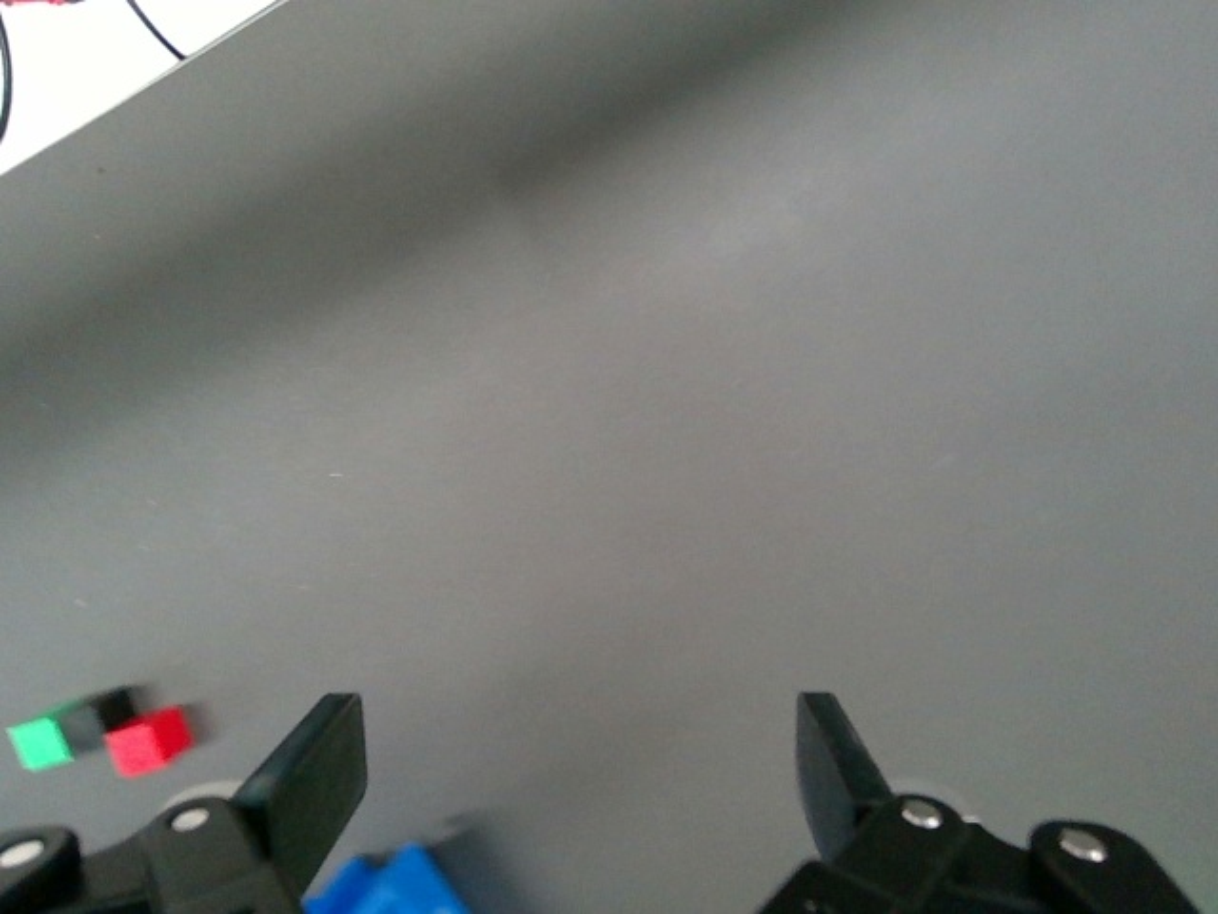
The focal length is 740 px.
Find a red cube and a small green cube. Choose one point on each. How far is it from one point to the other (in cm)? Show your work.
Red cube: at (155, 737), depth: about 55.8 cm
Small green cube: at (40, 743), depth: about 56.8 cm
Gap in the image plane: about 9.5 cm
Depth gap = 56.8 - 55.8 = 1.0 cm
Total distance = sqrt(gap in the image plane^2 + depth gap^2) = sqrt(9.5^2 + 1.0^2) = 9.6 cm
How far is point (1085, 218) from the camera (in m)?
0.51
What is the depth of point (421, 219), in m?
0.53
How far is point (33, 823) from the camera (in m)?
0.60
